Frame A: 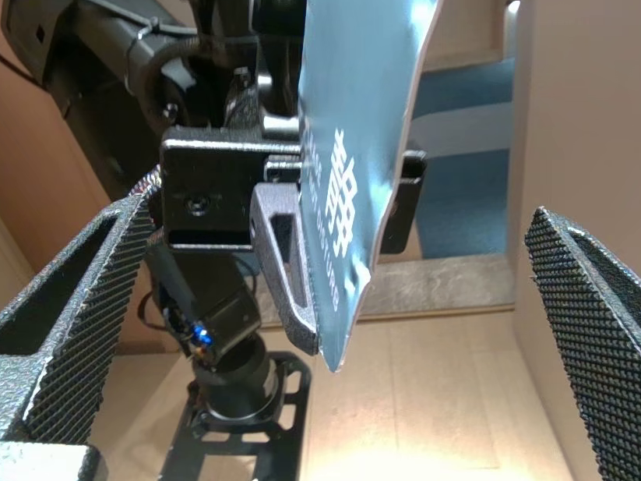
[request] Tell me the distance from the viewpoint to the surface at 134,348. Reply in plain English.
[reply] 116.5 centimeters or so.
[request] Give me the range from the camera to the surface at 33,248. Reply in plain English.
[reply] Somewhere near 100.1 centimeters.
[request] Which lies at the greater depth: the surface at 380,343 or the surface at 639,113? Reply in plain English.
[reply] My answer is the surface at 380,343.
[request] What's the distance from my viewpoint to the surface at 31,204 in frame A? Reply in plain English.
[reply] Its depth is about 94.6 centimeters.
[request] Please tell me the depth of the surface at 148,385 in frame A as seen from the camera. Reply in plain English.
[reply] 108.7 centimeters or so.
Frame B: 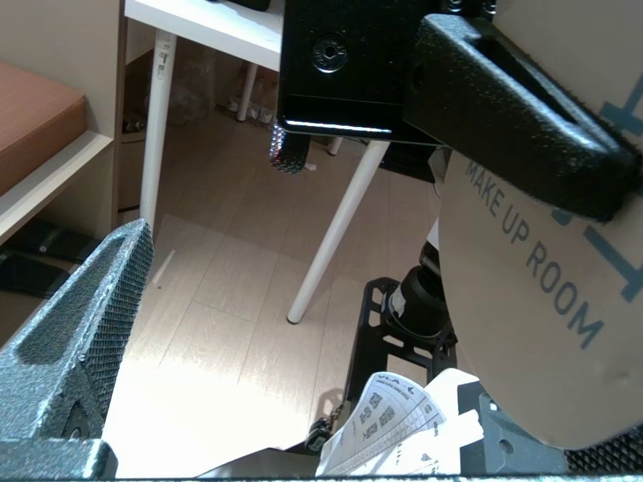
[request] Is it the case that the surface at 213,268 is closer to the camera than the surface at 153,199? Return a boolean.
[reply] false
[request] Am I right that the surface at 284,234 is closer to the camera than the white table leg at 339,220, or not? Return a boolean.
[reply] false
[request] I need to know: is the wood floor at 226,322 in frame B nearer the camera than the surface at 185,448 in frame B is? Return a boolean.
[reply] false
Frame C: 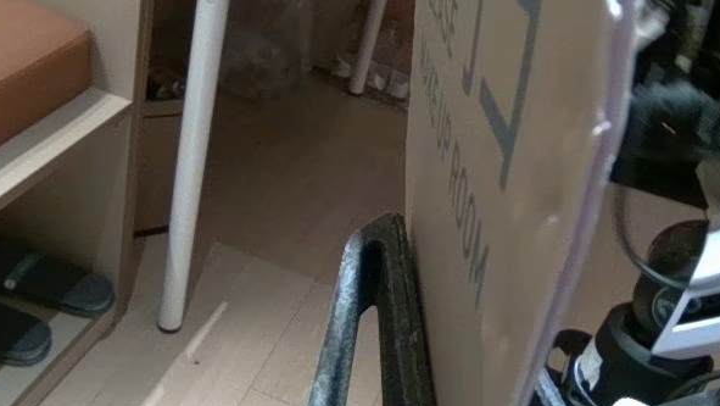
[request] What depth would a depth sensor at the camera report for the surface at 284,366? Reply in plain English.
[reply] Somewhere near 130.1 centimeters.
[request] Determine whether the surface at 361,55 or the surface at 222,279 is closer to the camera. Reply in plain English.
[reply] It looks like the surface at 222,279 is nearer.
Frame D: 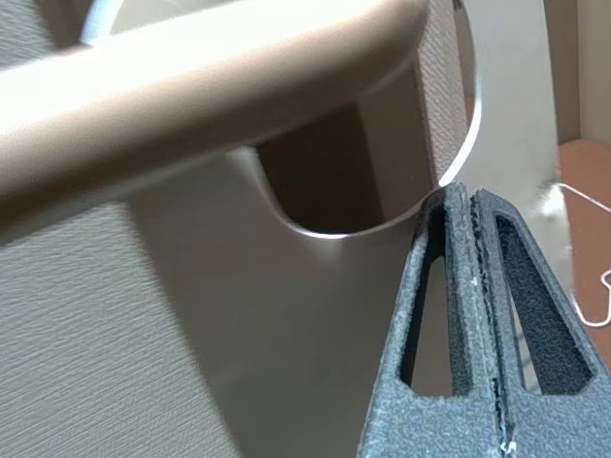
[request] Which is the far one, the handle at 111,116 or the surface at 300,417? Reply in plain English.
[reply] Farther: the surface at 300,417
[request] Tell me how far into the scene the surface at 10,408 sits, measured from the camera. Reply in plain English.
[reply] Somewhere near 16.1 centimeters.
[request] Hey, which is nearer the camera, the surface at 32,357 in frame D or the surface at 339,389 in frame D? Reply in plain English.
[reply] The surface at 32,357 in frame D is closer.
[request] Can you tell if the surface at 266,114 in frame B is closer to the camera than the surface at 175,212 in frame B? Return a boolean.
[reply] false
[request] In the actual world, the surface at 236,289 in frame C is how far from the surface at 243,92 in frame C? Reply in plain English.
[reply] The distance is about 68.3 centimeters.
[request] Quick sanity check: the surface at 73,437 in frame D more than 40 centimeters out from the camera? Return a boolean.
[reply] false
